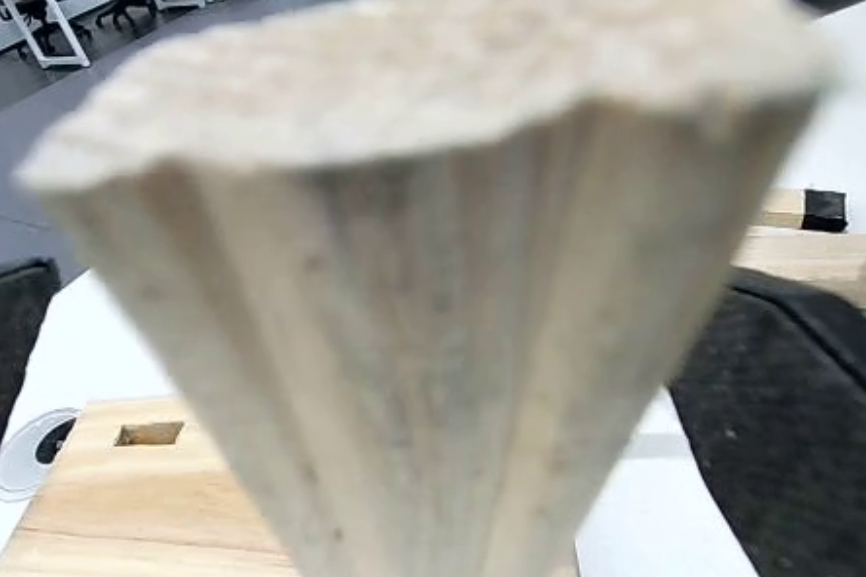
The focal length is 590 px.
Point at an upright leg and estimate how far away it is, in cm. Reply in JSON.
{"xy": [445, 353], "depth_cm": 4.4}
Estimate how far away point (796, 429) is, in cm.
6.3
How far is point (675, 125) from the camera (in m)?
0.034
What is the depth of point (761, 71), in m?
0.036
